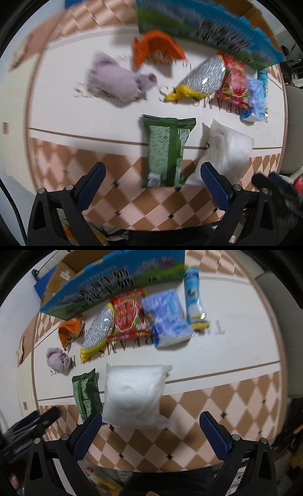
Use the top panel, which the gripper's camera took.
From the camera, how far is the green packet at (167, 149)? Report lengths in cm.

Approx. 14.8 centimetres

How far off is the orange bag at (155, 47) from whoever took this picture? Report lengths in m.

Approx. 0.143 metres

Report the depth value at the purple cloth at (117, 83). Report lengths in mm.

Approx. 138 millimetres

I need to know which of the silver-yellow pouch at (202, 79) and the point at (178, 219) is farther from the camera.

The point at (178, 219)

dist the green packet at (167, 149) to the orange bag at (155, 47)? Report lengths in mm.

Approx. 149 millimetres

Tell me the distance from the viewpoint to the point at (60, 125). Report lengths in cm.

Approx. 17.0 centimetres

